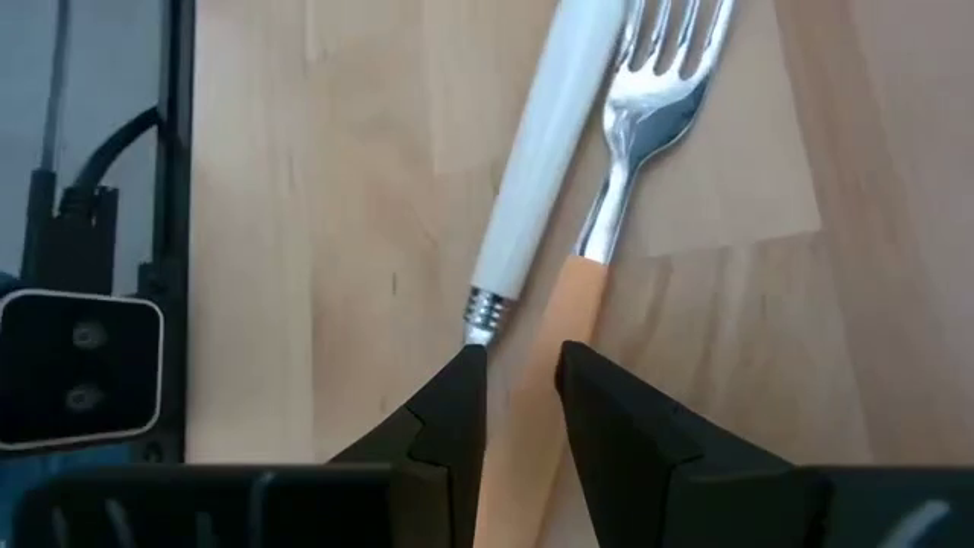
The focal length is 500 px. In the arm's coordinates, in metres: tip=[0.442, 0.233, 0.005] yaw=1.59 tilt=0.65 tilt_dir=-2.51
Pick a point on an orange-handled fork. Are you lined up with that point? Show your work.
Orange-handled fork: pixel (586, 251)
Spot straight below the gripper: (537, 359)
Offset right in the image ≈ 0.012 m
Offset up in the image ≈ 0.024 m
Image right, in the arm's axes = (cos(yaw), sin(yaw)) = (cos(1.59), sin(1.59)) = (-0.019, 1.000)
Image up, in the arm's axes = (-sin(yaw), cos(yaw)) = (-1.000, -0.019)
Move = offset right × image right + offset up × image up = 0.012 × (-0.019, 1.000) + 0.024 × (-1.000, -0.019) = (-0.024, 0.012) m
New position = tip + move = (0.442, 0.233) + (-0.024, 0.012) = (0.418, 0.245) m
Distance to move = √((-0.024)² + 0.012²) = 0.027 m
Lined up (within 0.02 m)? 0.027 ≥ 0.02, so no
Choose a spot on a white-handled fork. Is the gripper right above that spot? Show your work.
White-handled fork: pixel (541, 152)
Spot straight below the gripper: (537, 359)
Offset right in the image ≈ 0.004 m
Offset up in the image ≈ 0.047 m
Image right, in the arm's axes = (cos(yaw), sin(yaw)) = (cos(1.59), sin(1.59)) = (-0.019, 1.000)
Image up, in the arm's axes = (-sin(yaw), cos(yaw)) = (-1.000, -0.019)
Move = offset right × image right + offset up × image up = 0.004 × (-0.019, 1.000) + 0.047 × (-1.000, -0.019) = (-0.047, 0.003) m
New position = tip + move = (0.442, 0.233) + (-0.047, 0.003) = (0.395, 0.236) m
Distance to move = √((-0.047)² + 0.003²) = 0.047 m
Lined up (within 0.02 m)? 0.047 ≥ 0.02, so no
